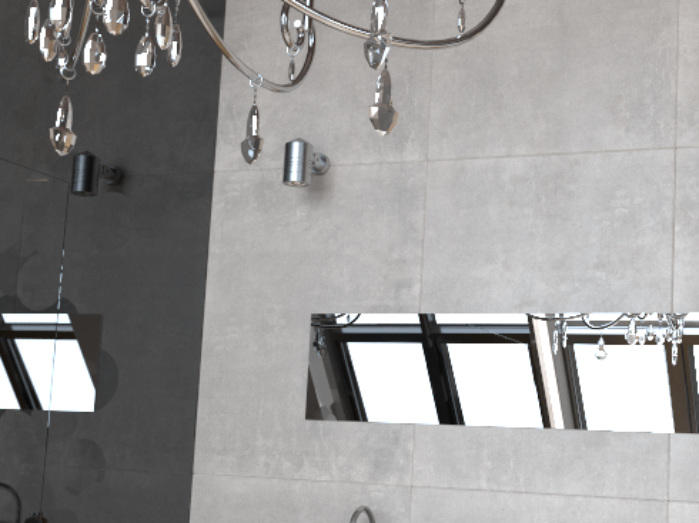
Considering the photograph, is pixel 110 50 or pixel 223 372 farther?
pixel 223 372

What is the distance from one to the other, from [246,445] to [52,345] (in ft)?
3.01

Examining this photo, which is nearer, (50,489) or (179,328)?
(50,489)

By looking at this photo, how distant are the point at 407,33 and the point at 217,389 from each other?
146 cm

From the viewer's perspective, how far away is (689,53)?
4.10 metres

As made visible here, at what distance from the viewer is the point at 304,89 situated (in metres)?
4.70

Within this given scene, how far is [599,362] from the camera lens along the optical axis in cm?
404

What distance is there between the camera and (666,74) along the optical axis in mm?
4116

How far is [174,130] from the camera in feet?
15.0

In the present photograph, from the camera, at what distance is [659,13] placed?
4.16 meters

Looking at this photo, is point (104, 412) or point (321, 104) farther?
point (321, 104)

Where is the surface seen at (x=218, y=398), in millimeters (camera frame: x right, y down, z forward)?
(-476, 501, 4633)

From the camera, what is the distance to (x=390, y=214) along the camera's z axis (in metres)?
4.46

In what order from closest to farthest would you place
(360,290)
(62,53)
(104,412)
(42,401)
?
(62,53) → (42,401) → (104,412) → (360,290)

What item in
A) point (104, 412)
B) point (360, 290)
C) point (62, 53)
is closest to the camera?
point (62, 53)

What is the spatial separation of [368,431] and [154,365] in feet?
2.56

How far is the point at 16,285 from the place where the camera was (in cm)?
379

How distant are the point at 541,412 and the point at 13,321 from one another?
168cm

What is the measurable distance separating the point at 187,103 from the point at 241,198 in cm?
40

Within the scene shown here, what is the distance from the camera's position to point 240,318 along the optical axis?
465 centimetres

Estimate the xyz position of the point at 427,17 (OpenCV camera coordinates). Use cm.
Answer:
(28, -87, 453)

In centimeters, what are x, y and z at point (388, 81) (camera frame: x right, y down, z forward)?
(7, -33, 235)

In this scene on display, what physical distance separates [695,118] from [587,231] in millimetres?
500
